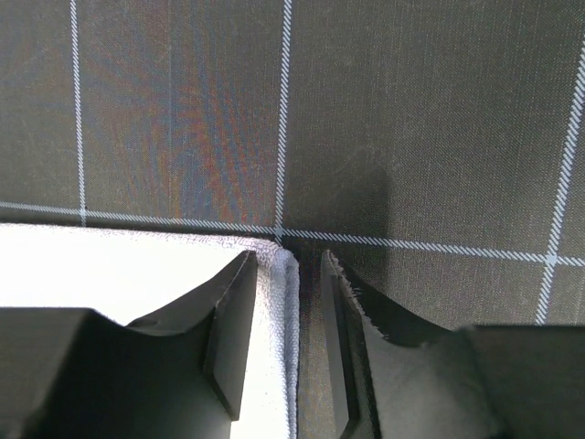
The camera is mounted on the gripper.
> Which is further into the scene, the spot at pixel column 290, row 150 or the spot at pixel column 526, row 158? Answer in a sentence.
Ranking the spot at pixel column 290, row 150 and the spot at pixel column 526, row 158 by depth, the farther comes out as the spot at pixel column 290, row 150.
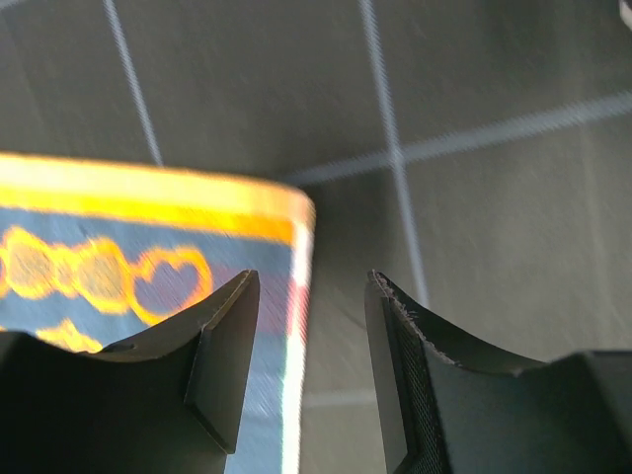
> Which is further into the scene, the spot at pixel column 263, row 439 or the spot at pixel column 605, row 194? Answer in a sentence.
Ranking the spot at pixel column 263, row 439 and the spot at pixel column 605, row 194 by depth, the farther comes out as the spot at pixel column 263, row 439.
